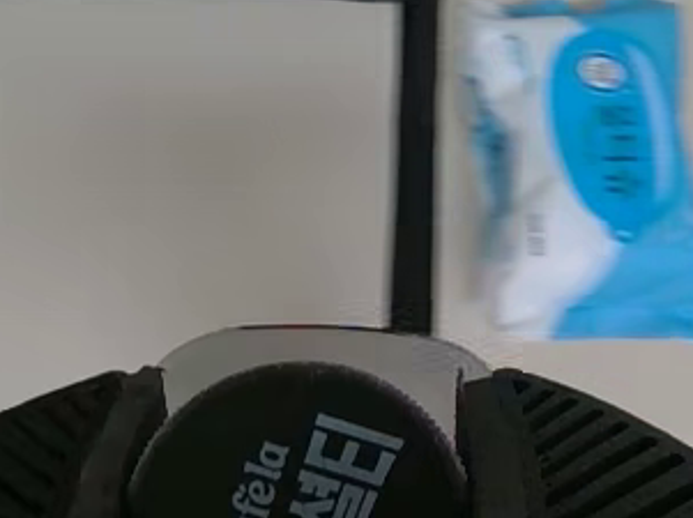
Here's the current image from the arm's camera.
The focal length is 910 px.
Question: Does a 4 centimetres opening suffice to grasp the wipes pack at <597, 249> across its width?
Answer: no

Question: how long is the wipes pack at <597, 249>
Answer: 12.3 centimetres

